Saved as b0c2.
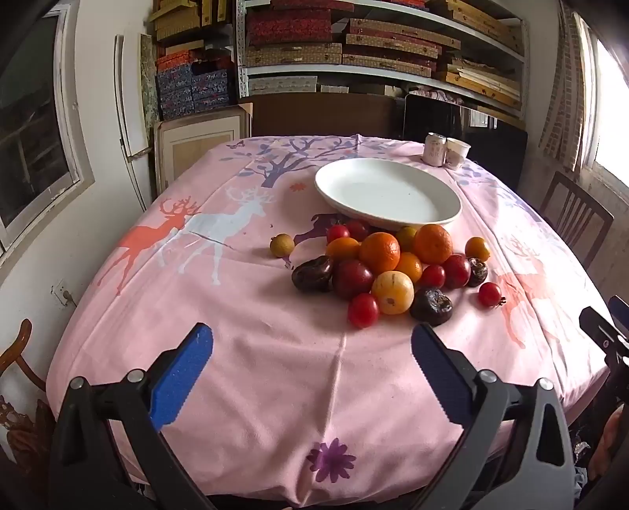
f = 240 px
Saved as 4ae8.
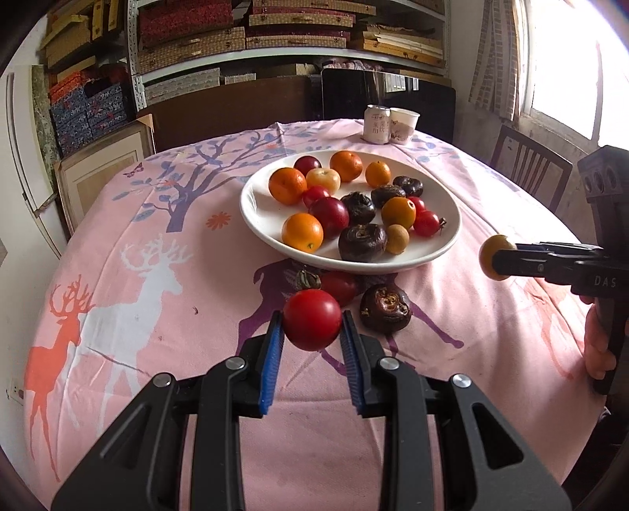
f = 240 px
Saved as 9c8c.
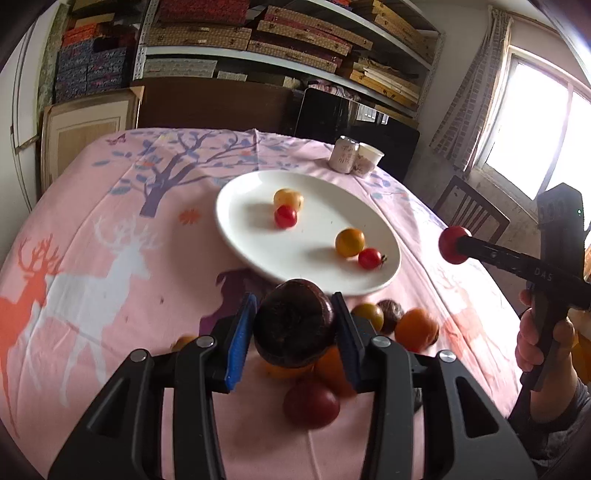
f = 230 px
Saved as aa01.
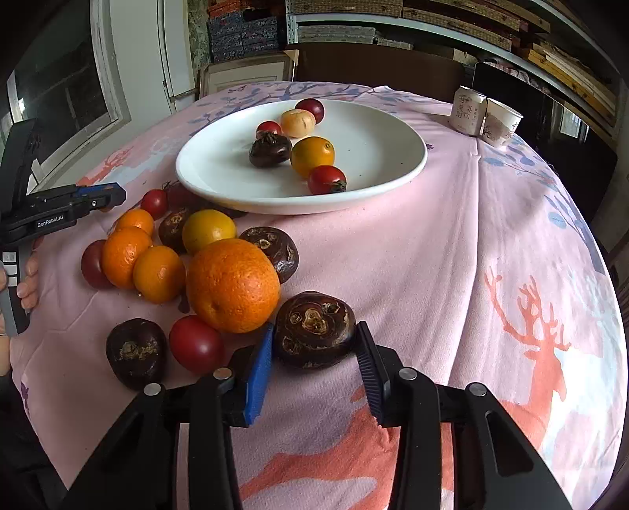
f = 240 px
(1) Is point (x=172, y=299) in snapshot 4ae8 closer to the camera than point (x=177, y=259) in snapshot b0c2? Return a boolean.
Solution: true
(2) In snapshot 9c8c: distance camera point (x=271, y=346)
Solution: approximately 0.098m
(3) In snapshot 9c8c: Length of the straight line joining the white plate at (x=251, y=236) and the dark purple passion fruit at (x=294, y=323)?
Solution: approximately 0.191m
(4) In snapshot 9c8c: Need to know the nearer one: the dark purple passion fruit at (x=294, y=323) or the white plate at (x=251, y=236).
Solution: the dark purple passion fruit
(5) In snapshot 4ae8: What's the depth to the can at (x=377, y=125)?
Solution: approximately 0.480m
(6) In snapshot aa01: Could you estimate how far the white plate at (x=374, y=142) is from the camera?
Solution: approximately 0.255m
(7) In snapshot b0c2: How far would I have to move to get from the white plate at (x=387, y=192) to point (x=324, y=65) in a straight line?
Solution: approximately 1.122m
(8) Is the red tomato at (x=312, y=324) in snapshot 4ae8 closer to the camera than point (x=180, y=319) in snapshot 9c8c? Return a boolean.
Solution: true
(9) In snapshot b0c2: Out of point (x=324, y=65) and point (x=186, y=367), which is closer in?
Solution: point (x=186, y=367)
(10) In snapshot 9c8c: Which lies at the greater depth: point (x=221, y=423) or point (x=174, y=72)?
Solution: point (x=174, y=72)
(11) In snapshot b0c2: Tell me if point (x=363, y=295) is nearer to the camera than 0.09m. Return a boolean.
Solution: false
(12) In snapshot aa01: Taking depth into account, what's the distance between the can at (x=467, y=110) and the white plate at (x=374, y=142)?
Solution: approximately 0.244m
